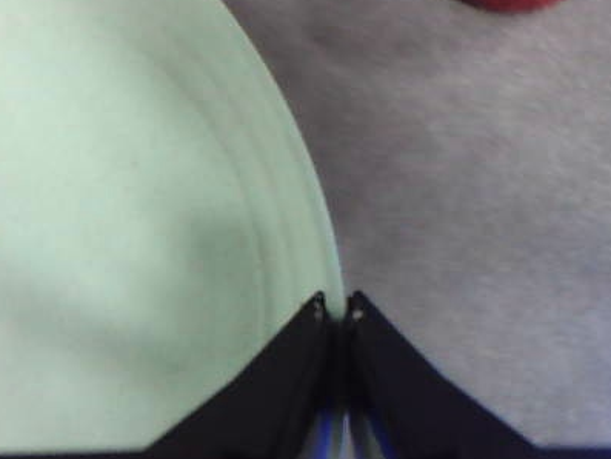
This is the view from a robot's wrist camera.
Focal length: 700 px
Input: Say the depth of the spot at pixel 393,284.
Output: 0.262 meters
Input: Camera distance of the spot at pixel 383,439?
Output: 0.089 meters
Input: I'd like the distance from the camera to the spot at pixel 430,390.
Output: 0.094 meters
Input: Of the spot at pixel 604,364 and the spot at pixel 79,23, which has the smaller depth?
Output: The spot at pixel 79,23
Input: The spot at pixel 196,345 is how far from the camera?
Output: 0.170 meters
